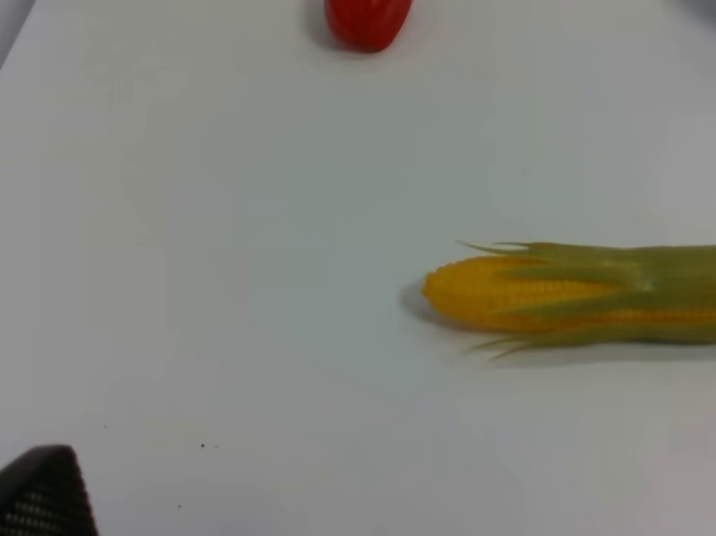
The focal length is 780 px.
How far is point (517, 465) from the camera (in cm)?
30.9
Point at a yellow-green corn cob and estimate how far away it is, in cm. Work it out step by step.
Pixel: (543, 294)
Edge pixels: (624, 249), (624, 339)
Apparent size = 339 − 249 = 90 px
Real size ≈ 3.8 cm
Depth = focal length × real size / apparent size = 780 × 3.8 / 90 = 32.9 cm
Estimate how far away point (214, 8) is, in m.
0.526
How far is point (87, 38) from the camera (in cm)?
51.3
